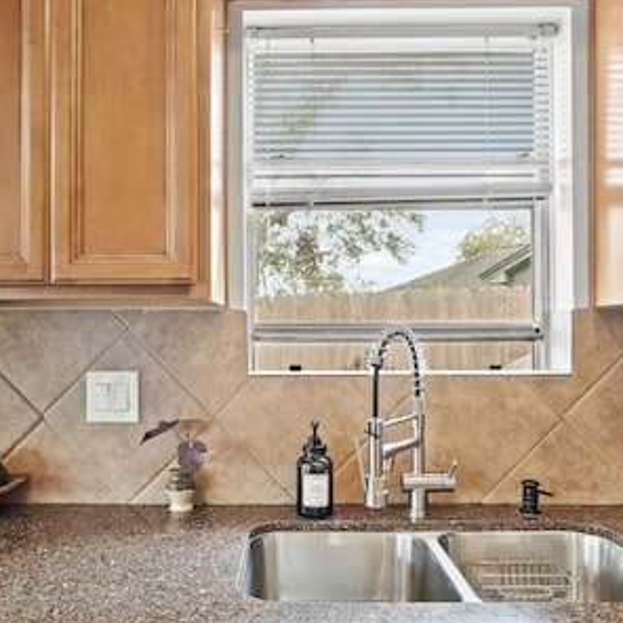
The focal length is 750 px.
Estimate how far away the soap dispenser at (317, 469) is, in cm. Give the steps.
Opposite edges: (314, 420), (314, 519)
Physical span ≈ 22.3 cm
Span in pixels = 519 - 420 = 99 px
Distance = focal length × physical span / span in pixels = 750 × 22.3 / 99 = 168.9 cm
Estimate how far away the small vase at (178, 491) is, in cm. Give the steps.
Opposite edges: (177, 468), (177, 513)
Physical span ≈ 10.6 cm
Span in pixels = 513 - 468 = 45 px
Distance = focal length × physical span / span in pixels = 750 × 10.6 / 45 = 176.7 cm
